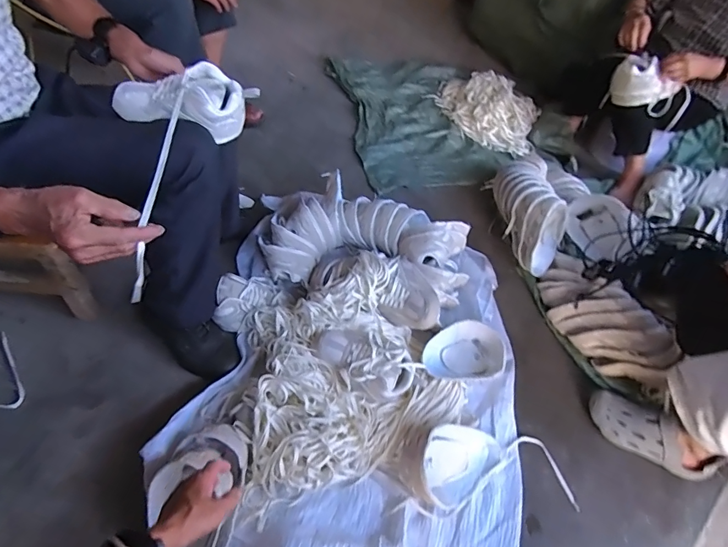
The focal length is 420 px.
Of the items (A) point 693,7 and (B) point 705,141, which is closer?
(A) point 693,7

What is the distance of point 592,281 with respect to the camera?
43.38 inches

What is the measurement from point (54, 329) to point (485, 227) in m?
1.239

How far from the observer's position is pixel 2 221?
17.81 inches

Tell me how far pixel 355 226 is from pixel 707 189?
1.254 metres

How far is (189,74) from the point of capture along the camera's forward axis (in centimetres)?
73.6

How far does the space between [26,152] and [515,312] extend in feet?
3.849

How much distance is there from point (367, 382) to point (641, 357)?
0.667 metres

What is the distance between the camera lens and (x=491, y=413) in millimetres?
980

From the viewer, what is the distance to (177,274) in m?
0.806

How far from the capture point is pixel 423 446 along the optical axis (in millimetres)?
812

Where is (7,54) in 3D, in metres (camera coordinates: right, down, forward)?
(-0.563, -0.346, 0.657)

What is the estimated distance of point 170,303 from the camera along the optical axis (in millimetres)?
861

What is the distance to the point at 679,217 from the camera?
1375 mm

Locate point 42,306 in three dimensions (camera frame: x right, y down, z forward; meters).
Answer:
(-0.799, 0.082, 1.027)

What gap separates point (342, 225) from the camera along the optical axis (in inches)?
45.32

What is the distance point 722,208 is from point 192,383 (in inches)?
67.19

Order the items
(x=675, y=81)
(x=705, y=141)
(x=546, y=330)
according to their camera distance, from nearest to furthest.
(x=546, y=330) < (x=675, y=81) < (x=705, y=141)

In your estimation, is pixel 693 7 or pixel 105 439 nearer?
pixel 105 439

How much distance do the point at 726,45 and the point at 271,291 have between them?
1550mm

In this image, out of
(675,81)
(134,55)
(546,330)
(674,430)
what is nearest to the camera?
(134,55)

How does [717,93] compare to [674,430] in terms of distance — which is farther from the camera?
[717,93]

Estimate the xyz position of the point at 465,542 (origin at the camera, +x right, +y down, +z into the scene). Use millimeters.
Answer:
(196, 518, 816)
